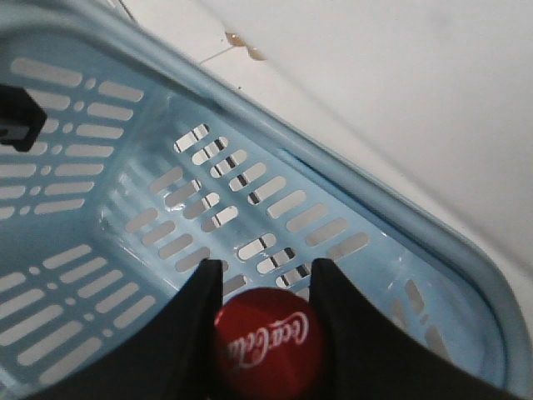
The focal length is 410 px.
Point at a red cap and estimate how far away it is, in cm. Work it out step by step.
Location: (269, 337)
Opposite edges: (215, 343), (324, 343)
Size in the image = 324 − 215 = 109 px
True size ≈ 2.5 cm
Depth = focal length × true size ÷ size in the image = 410 × 2.5 ÷ 109 = 9.4 cm
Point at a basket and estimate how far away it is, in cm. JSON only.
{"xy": [154, 172], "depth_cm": 35.0}
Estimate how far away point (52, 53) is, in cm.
23.3
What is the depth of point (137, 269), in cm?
34.8
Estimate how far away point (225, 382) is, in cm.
9.3
